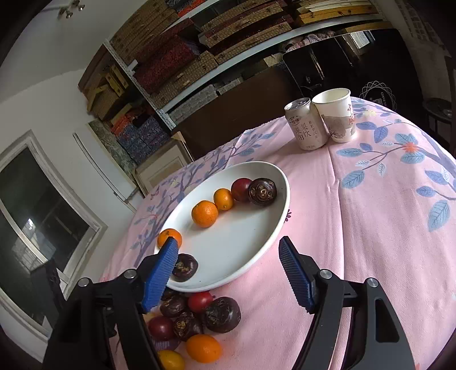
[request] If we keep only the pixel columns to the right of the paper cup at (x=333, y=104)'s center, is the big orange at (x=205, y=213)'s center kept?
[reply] no
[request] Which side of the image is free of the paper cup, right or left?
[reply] left
